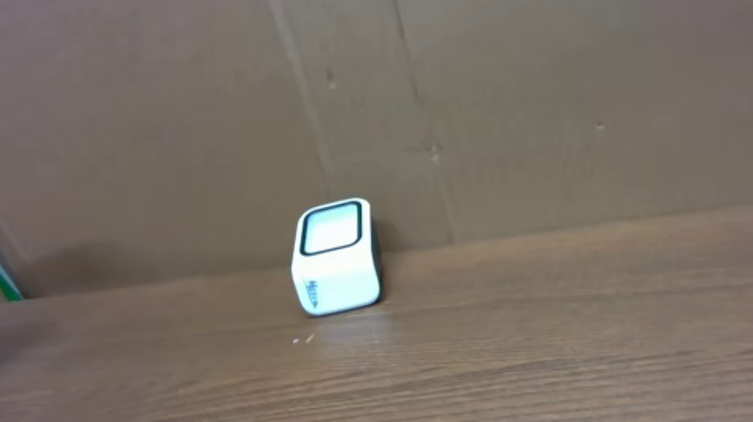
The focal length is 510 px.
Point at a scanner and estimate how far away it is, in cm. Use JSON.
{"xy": [334, 257], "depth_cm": 53.6}
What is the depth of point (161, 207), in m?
0.742
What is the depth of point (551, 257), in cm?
55.1
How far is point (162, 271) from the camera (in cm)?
80.0
